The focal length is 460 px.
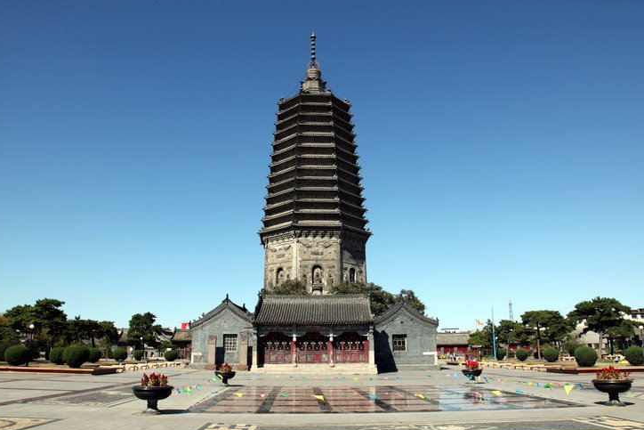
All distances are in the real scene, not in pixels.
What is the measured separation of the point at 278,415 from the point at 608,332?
1986 inches

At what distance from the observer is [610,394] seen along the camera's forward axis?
16711 millimetres

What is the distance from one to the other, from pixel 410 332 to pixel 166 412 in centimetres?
3133

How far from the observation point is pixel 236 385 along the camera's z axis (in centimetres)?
2706

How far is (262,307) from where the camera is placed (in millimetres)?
43264

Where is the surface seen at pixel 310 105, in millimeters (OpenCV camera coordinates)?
(-1609, -15673, 66513)

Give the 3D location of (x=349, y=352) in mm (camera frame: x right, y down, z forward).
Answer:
(2351, 11986, 40156)

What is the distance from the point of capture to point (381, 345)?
42660mm

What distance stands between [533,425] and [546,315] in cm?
5304

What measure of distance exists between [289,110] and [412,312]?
3638 cm

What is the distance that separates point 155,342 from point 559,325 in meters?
57.0

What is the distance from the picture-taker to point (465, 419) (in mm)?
13963

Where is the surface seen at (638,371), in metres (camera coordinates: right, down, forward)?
(22.78, 11.28, 33.50)

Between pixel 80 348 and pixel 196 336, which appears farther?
pixel 196 336

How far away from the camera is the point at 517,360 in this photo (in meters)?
63.0

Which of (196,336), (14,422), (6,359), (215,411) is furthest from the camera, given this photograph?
(196,336)

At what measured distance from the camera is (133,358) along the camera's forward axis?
7038 centimetres

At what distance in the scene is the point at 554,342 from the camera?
6393 centimetres

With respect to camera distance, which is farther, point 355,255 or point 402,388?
point 355,255

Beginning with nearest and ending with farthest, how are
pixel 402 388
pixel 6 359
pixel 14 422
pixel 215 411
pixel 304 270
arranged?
pixel 14 422 → pixel 215 411 → pixel 402 388 → pixel 6 359 → pixel 304 270

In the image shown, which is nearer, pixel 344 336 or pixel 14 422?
pixel 14 422

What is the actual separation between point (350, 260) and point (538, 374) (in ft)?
96.1

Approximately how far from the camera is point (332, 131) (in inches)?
2566
